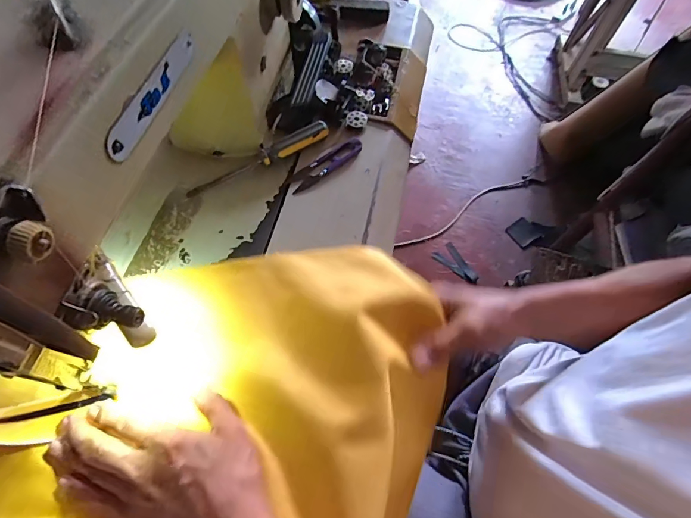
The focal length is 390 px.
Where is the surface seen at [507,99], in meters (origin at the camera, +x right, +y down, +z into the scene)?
(0.693, -0.686, 1.682)

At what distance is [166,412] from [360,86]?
1.389ft

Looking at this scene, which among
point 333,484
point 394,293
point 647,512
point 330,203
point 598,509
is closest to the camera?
point 647,512

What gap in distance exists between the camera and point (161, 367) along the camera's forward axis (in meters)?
0.334

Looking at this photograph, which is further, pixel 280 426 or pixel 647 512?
pixel 280 426

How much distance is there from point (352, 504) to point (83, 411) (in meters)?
0.221

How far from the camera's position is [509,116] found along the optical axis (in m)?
1.655

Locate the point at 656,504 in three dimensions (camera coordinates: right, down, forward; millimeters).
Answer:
(175, 138, 221)

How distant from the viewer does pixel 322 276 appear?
0.378 m

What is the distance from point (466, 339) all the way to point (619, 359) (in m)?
0.121

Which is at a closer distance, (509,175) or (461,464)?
(461,464)

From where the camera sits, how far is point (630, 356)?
1.029ft

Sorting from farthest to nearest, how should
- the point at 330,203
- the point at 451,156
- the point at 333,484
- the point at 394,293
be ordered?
the point at 451,156
the point at 330,203
the point at 394,293
the point at 333,484

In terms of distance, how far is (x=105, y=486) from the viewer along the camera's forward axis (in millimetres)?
275

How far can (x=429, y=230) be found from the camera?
4.408ft

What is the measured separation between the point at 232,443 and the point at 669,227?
972mm

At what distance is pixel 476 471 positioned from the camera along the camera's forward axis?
0.406 m

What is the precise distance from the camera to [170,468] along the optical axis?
26.2 cm

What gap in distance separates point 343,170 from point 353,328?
19.3 cm

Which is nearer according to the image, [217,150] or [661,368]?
[661,368]

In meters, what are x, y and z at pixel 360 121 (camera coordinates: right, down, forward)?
(0.018, -0.165, 0.473)

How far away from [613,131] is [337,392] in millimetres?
1446

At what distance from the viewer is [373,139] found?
46.9 centimetres
